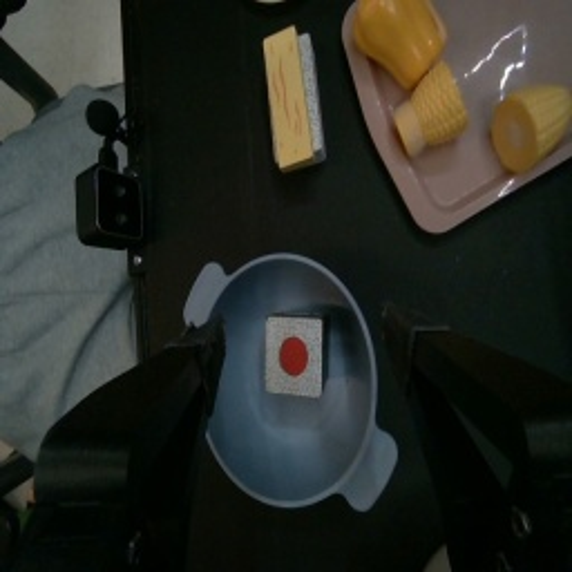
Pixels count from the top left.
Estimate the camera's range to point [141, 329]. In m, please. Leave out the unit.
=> 0.328
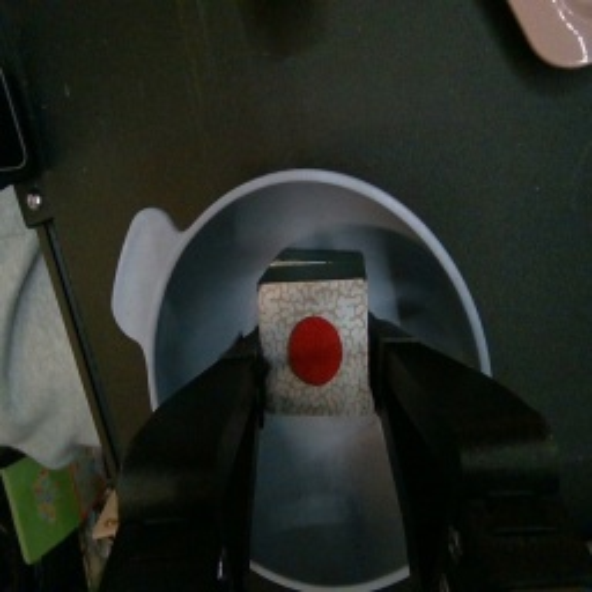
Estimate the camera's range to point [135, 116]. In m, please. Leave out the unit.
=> 0.180
